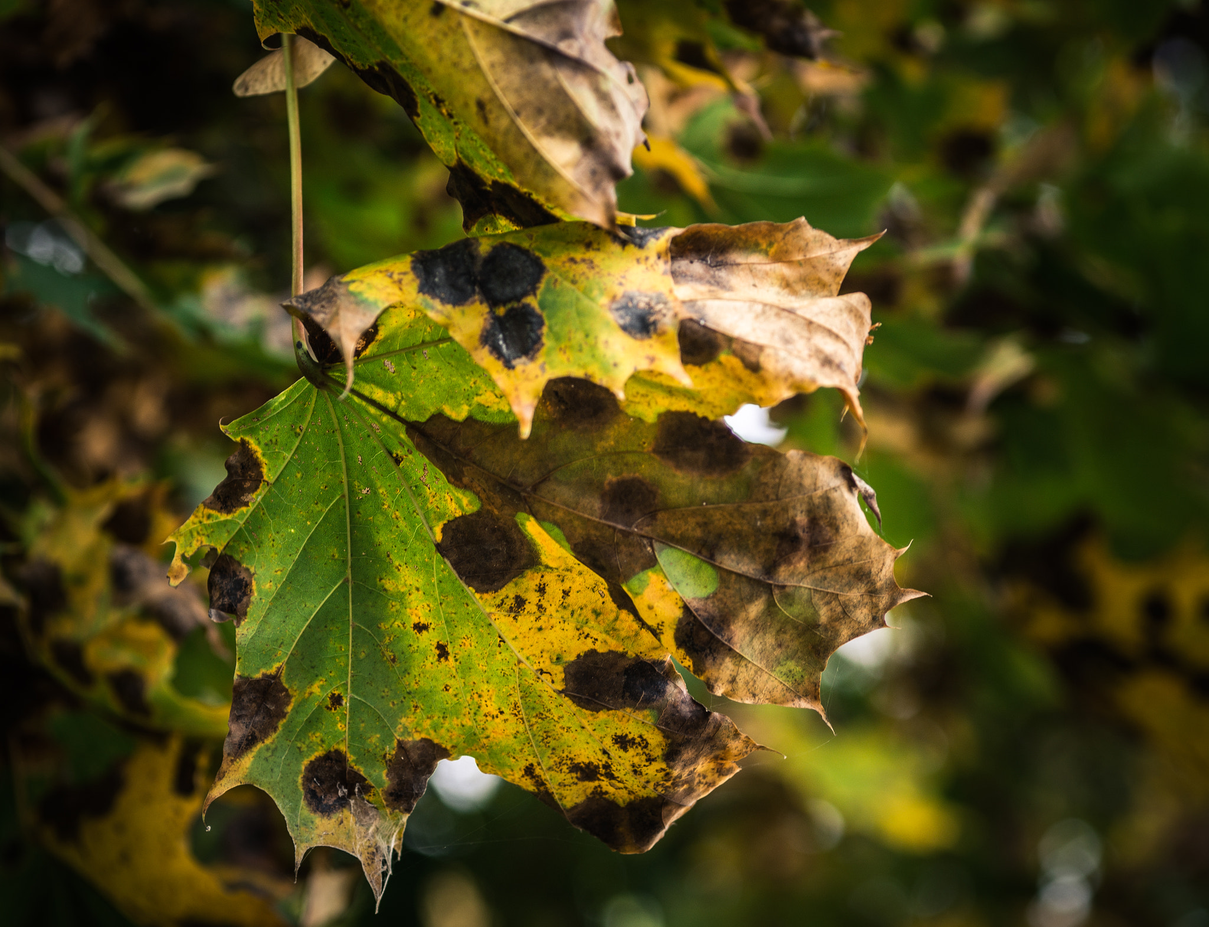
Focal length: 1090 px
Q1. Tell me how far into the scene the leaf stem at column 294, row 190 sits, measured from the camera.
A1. 0.185m.

